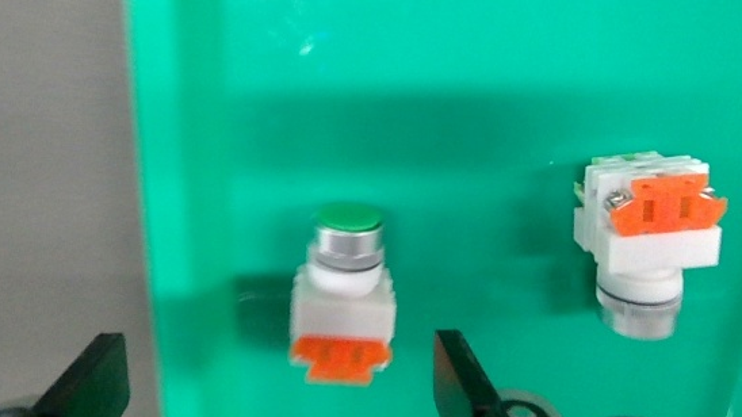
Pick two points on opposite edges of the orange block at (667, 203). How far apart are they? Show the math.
Real size ≈ 1.9 cm
Endpoints: (665, 176), (670, 230)
Apparent size = √((670 − 665)² + (230 − 176)²) = 54 px
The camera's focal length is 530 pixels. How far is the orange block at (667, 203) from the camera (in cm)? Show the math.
Distance = focal length × real size ÷ apparent size = 530 × 1.9 ÷ 54 = 18.6 cm
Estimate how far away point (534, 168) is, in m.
0.199
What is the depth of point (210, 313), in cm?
20.1
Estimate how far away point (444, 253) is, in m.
0.210
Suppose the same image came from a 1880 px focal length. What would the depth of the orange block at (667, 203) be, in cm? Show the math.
Distance = focal length × real size ÷ apparent size = 1880 × 1.9 ÷ 54 = 66.1 cm
